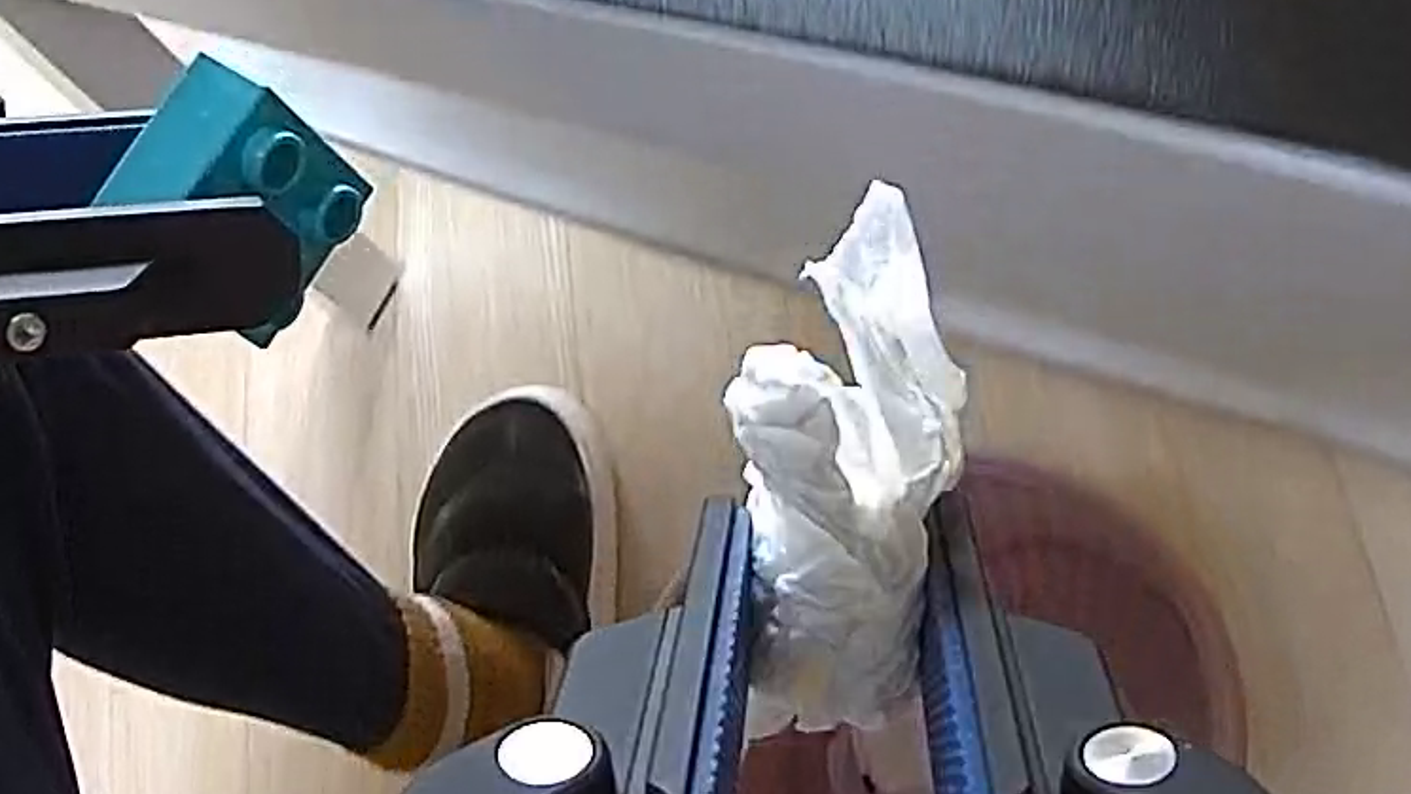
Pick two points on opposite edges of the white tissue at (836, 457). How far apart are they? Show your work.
Physical span: about 2.0 cm
Opposite edges: (748, 464), (963, 448)
Span in the image = sqrt((963 - 748)^2 + (464 - 448)^2) = 216 px
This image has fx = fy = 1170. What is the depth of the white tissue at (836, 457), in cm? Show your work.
Depth = focal length * physical span / span in the image = 1170 * 2.0 / 216 = 10.8 cm
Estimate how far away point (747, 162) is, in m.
0.224
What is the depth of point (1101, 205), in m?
0.184
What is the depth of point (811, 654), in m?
0.110
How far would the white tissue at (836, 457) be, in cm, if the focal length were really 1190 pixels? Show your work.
Depth = focal length * physical span / span in the image = 1190 * 2.0 / 216 = 11.0 cm
